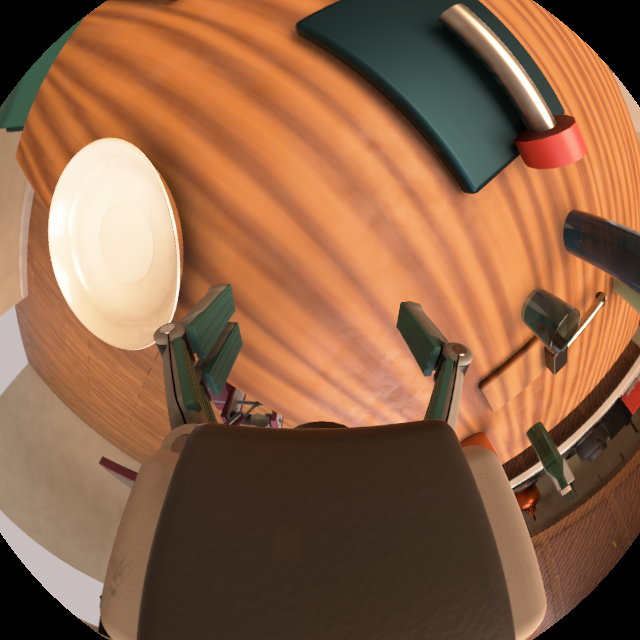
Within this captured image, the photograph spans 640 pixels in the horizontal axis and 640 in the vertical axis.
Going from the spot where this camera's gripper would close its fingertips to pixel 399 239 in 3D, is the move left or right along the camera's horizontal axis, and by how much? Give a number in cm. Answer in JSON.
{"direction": "right", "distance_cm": 7.9}

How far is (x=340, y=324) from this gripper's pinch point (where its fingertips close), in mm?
128

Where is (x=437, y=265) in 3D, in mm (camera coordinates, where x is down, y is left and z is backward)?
(-58, -125, -221)

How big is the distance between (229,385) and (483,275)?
120.6 centimetres

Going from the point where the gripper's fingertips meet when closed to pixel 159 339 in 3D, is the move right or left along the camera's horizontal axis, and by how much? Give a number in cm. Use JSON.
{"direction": "left", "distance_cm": 6.3}

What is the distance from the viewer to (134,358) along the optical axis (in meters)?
1.541

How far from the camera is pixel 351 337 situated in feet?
0.876

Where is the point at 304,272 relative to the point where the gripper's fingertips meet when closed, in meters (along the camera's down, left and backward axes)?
(-0.049, 0.014, -0.095)

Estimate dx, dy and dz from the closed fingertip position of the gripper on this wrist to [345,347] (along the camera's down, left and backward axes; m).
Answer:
(0.032, -0.032, -0.141)

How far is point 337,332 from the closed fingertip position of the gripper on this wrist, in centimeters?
13.3

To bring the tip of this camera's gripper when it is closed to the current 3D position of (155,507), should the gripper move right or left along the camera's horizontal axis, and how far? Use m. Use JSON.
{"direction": "left", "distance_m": 0.029}

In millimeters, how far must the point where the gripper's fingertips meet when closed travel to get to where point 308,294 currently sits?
111

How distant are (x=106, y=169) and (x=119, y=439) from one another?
463.9 centimetres

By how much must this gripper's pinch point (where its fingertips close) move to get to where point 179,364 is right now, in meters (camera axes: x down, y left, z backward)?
(0.014, 0.045, 0.067)

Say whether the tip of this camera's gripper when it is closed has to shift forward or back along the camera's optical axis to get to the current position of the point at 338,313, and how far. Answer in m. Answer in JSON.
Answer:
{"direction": "forward", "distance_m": 0.118}

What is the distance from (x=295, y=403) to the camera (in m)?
0.328

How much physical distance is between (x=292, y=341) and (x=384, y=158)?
0.718 feet

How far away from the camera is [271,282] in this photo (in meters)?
0.233

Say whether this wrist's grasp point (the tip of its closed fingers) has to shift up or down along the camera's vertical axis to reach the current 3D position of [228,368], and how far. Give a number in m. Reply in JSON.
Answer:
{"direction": "down", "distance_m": 0.026}

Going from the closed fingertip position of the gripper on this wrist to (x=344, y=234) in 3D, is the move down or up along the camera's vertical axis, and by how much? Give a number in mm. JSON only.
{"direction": "up", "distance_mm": 82}
